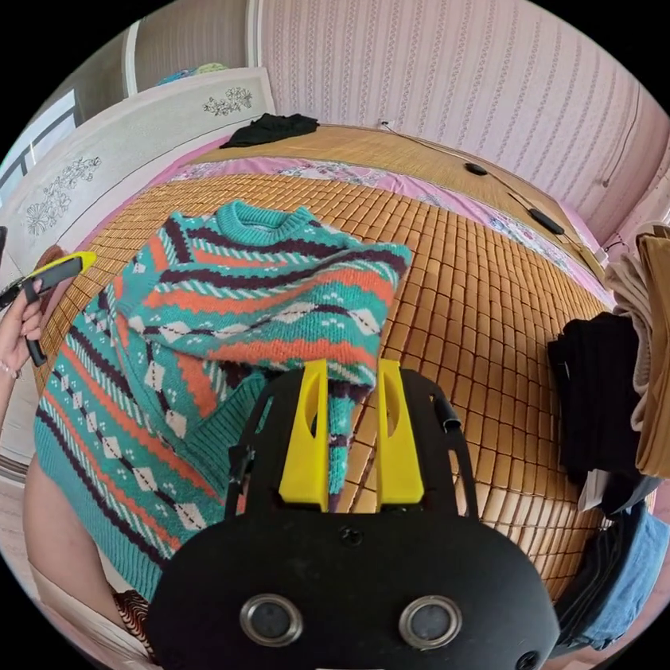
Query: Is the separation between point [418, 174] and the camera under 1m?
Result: yes
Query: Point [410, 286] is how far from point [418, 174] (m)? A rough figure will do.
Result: Best guess: 0.62m.
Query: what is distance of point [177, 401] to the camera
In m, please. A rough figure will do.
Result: Maybe 0.23m.
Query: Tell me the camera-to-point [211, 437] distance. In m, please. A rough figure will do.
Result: 0.21m.
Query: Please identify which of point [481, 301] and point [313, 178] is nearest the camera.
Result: Point [481, 301] is in front.
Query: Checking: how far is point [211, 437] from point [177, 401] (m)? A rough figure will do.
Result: Roughly 0.07m.
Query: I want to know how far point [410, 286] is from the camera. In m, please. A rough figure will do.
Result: I'd estimate 0.35m.
